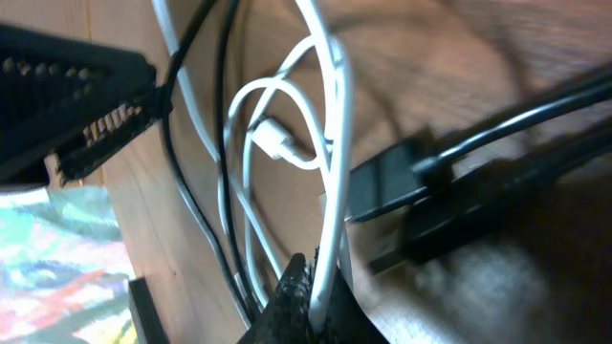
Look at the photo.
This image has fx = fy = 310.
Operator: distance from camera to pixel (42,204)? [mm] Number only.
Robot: 679
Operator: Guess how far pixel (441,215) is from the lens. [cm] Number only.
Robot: 6.5
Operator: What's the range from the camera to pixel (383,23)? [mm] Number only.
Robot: 78
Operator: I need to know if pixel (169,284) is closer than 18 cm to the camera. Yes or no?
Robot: no
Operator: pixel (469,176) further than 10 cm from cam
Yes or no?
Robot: no
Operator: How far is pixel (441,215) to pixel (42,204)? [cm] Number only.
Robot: 86.5
